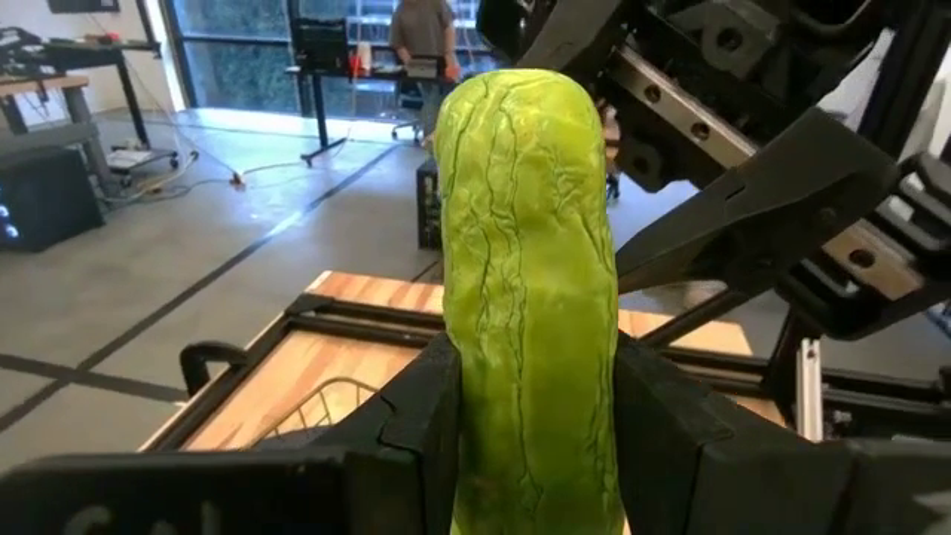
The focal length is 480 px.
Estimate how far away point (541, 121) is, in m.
0.093
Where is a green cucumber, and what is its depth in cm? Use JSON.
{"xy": [531, 297], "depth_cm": 9.2}
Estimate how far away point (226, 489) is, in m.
0.036
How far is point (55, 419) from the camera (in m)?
1.673
